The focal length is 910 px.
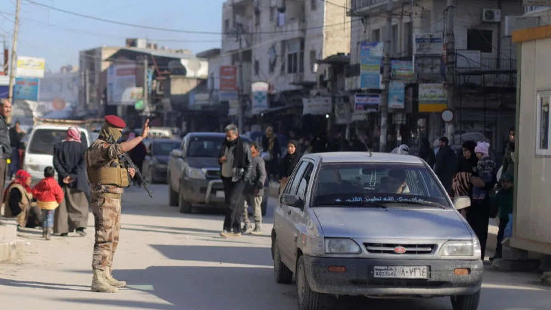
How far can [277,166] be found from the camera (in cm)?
2845

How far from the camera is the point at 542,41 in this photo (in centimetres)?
1113

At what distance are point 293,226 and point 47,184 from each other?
636 cm

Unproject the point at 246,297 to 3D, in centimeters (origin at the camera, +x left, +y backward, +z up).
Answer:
(30, -953, -149)

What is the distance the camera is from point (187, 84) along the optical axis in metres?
78.8

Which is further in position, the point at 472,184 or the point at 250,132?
the point at 250,132

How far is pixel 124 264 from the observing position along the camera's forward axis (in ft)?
39.4

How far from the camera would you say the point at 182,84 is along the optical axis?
78438 mm

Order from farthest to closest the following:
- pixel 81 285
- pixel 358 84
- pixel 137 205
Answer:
1. pixel 358 84
2. pixel 137 205
3. pixel 81 285

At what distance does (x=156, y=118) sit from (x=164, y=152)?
47096 millimetres

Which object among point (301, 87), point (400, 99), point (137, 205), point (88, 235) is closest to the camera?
point (88, 235)

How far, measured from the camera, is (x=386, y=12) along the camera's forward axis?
122ft

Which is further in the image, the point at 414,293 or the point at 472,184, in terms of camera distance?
the point at 472,184

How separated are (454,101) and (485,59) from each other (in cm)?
242

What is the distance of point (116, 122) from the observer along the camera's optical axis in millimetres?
9711

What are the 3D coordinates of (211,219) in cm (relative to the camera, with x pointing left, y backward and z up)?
(133, -1900, -135)

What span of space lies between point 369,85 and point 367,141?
654 centimetres

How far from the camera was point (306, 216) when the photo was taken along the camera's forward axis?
341 inches

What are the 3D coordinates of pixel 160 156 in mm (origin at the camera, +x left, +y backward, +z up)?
(3938, -31375, -63)

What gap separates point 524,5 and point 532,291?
260 inches

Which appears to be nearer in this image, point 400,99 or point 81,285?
point 81,285

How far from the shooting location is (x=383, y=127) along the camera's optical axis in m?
31.5

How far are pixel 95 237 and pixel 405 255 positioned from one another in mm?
3447
